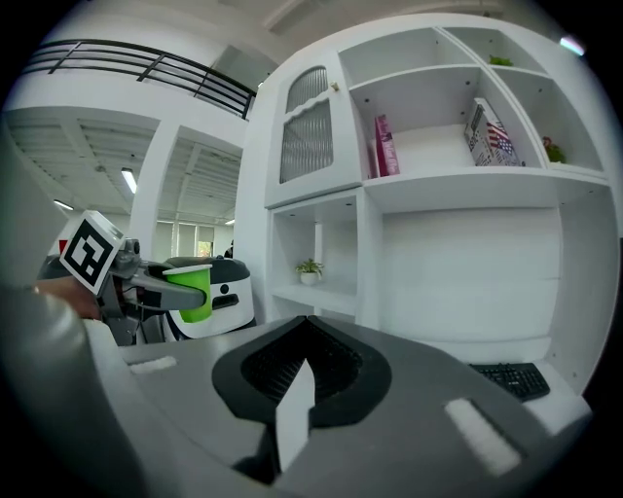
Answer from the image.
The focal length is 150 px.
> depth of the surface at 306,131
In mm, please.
352 millimeters
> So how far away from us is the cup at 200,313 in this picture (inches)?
6.3 inches
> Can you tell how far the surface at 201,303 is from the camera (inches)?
6.1 inches
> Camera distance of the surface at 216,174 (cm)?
223.5 centimeters
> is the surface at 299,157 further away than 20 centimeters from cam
yes
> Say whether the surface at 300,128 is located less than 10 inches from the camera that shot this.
no
